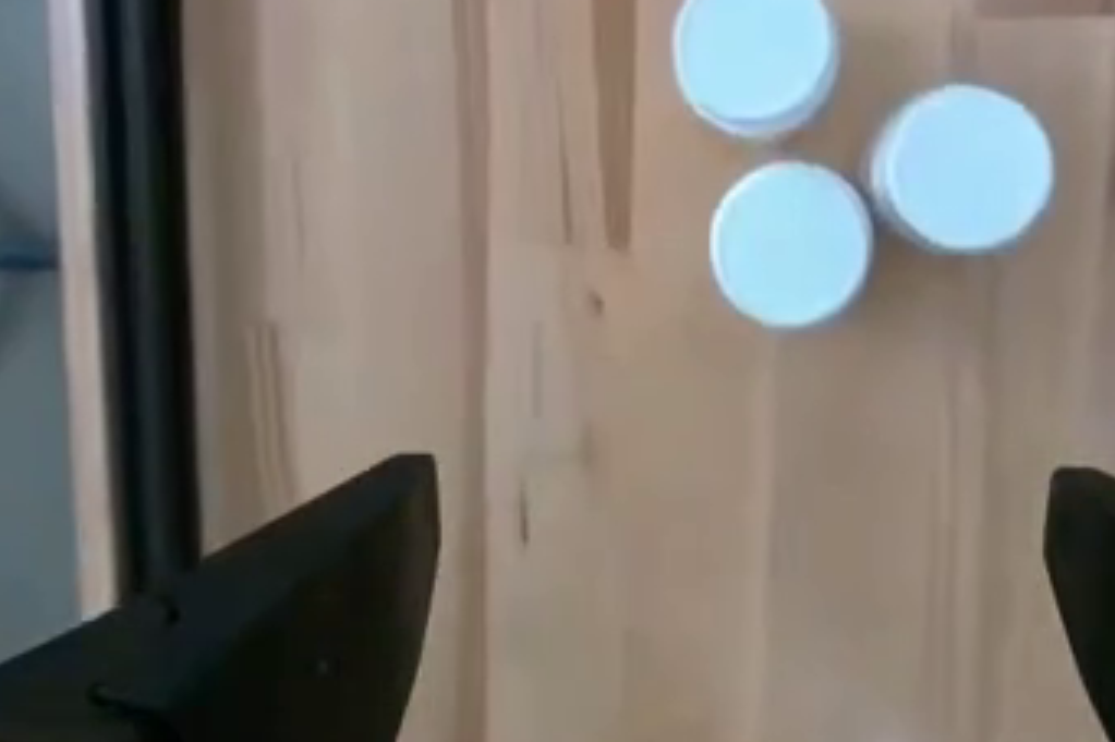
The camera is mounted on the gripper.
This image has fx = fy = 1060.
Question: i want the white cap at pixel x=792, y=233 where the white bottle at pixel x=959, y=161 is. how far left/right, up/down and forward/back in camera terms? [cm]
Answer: right by 3.7 cm, up by 1.6 cm, back by 0.6 cm

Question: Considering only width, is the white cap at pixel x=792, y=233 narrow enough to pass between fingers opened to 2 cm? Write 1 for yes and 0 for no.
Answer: 0

